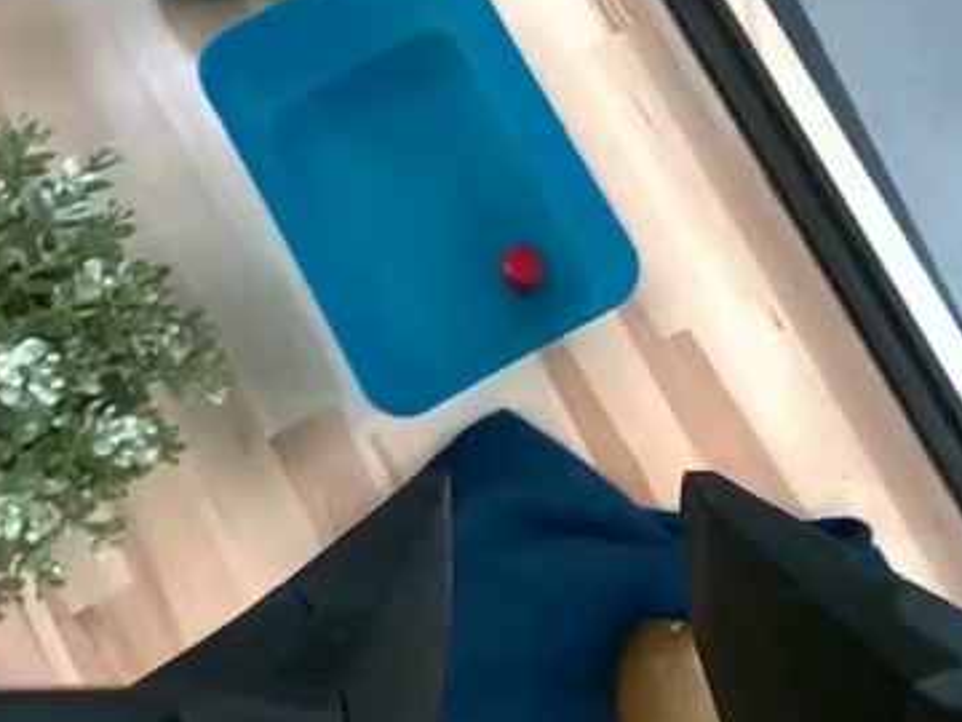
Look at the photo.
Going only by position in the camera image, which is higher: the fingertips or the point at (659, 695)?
the fingertips
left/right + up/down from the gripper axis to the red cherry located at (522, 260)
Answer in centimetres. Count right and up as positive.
[0.1, -4.3]
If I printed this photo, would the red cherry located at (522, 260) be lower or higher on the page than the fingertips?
higher
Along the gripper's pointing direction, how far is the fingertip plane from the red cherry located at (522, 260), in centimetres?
30.2
